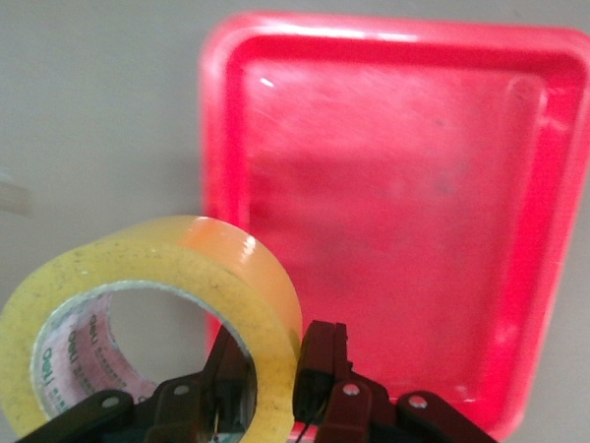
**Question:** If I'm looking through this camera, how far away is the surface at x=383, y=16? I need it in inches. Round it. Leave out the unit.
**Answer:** 10

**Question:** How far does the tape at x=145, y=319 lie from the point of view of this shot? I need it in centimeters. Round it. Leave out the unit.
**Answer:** 33

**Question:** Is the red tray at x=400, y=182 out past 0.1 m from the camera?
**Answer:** yes

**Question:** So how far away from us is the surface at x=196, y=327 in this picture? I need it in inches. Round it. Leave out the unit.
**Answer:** 13

